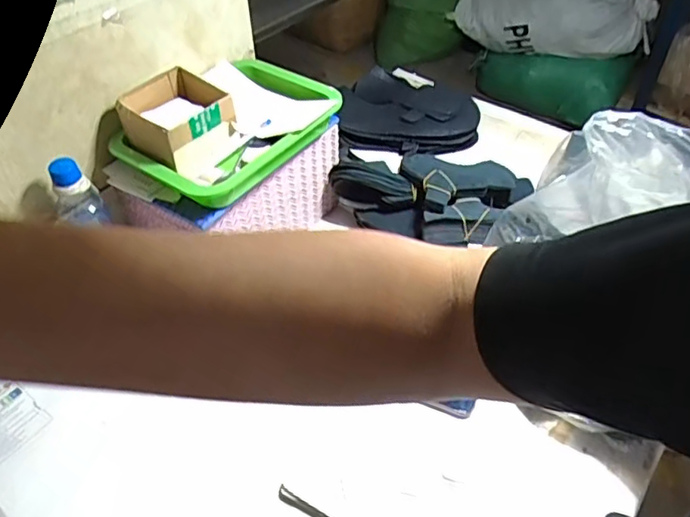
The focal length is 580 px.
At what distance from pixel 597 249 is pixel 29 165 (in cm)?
64.7

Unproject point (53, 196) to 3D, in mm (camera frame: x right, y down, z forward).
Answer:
(-353, -75, 705)

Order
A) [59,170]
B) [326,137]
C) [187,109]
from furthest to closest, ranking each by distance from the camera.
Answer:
[326,137] → [187,109] → [59,170]

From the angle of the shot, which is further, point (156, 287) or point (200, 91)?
point (200, 91)

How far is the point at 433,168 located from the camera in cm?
83.2

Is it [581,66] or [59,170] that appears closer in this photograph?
[59,170]

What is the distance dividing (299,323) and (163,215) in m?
0.536

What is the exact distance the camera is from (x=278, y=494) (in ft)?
2.030

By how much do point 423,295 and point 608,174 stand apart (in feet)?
1.208

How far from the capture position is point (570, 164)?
0.905 metres

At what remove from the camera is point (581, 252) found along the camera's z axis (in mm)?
245

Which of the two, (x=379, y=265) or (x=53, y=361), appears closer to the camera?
(x=53, y=361)

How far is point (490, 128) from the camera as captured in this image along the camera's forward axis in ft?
3.654

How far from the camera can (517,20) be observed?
8.326 ft

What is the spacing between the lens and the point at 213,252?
0.751 ft

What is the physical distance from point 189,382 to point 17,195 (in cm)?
54.4

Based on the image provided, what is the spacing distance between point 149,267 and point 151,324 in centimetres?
2.1

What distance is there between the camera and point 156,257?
214 mm

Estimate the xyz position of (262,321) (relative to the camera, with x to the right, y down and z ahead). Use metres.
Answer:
(-0.033, 0.025, 0.230)

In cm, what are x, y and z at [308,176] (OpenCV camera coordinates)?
(-5.2, -11.7, 83.0)

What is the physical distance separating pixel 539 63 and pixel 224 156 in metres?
2.225

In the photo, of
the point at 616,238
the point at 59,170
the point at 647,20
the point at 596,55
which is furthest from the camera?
the point at 596,55

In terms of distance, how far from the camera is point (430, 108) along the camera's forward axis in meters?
1.005
